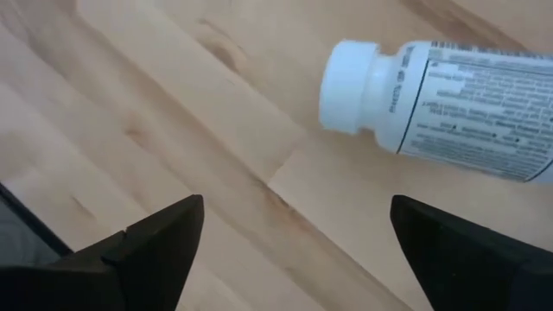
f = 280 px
<question>Give the lateral move that would center the gripper on the ribbed white cap located at (x=354, y=53). Give it in mm.</question>
<answer>right: 23 millimeters</answer>
<question>how far do my fingers have to go to hit the small white bottle located at (x=452, y=100), each way
Give it in mm.</question>
<answer>right: 53 millimeters, up: 40 millimeters, forward: 4 millimeters</answer>
<question>Say whether I should move up or down, in my camera's view, to point at the ribbed white cap located at (x=354, y=53).</question>
<answer>up</answer>
<question>how far forward must the claw go to be level with the ribbed white cap located at (x=354, y=53)
Give it in mm.</question>
<answer>approximately 27 millimeters</answer>
